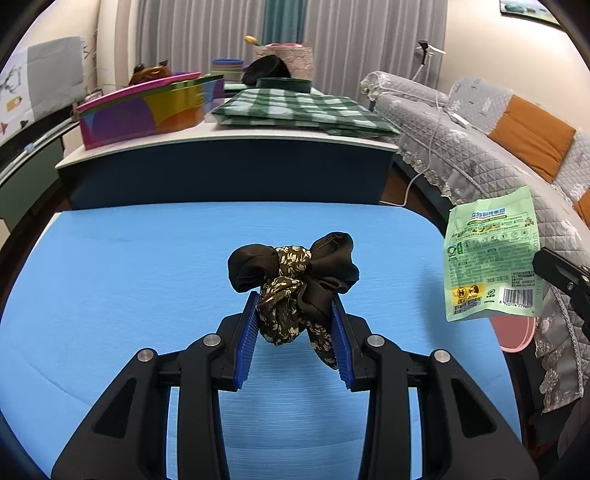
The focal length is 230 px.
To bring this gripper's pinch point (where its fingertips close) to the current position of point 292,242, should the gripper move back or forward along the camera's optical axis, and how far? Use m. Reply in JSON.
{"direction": "forward", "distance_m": 0.136}

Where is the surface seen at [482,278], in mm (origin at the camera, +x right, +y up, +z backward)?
(152, -31, -137)

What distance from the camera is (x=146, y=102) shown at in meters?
0.23

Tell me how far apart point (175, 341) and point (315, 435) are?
140 mm

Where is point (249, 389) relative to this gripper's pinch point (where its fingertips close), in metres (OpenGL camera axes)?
(-0.035, -0.081, -0.016)

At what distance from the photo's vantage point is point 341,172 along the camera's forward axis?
29.9cm

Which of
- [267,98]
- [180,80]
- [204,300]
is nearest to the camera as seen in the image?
[204,300]

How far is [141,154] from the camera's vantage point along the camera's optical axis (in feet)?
0.82

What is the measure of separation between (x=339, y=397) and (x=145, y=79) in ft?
1.92

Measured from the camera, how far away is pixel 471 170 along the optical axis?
60.1 centimetres

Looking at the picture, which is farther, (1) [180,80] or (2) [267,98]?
(2) [267,98]

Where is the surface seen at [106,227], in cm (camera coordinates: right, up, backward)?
(-28.8, 2.1, -25.7)

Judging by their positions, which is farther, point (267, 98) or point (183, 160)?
point (267, 98)

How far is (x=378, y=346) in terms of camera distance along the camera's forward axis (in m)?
0.07

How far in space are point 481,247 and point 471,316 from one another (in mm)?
57

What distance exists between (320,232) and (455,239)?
0.16 metres

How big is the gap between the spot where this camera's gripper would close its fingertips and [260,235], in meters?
0.15

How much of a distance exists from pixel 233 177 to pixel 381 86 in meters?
1.53

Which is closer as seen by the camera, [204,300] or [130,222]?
[204,300]

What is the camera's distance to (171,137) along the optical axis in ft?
0.82

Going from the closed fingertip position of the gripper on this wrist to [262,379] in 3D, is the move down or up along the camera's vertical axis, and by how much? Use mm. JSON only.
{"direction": "down", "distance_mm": 74}

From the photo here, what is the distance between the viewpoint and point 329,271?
11.0 centimetres

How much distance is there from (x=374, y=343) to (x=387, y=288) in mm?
171

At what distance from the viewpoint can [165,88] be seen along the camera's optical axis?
0.22 meters

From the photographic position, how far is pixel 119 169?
25.6cm

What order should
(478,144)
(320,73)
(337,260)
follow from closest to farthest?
1. (337,260)
2. (478,144)
3. (320,73)

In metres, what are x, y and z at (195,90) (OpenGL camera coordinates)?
(-0.146, 0.221, -0.258)
